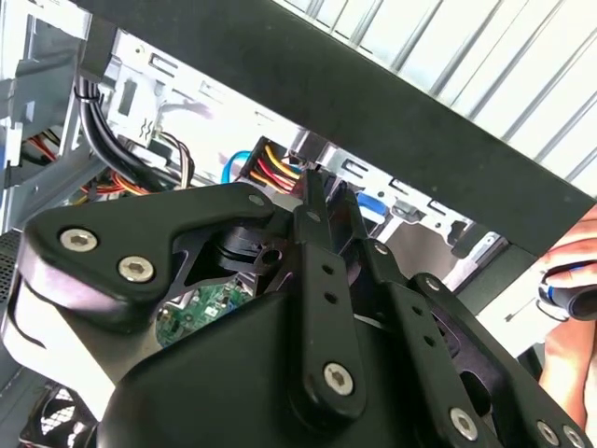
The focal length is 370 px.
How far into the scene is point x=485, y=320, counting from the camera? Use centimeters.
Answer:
43.6 cm
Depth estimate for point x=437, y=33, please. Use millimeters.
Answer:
288 mm
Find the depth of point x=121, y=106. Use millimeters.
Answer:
266 mm
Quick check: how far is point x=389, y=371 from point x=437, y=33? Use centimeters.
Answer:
29.0 cm
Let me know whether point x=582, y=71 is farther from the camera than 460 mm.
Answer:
No
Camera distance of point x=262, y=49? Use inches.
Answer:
5.5 in
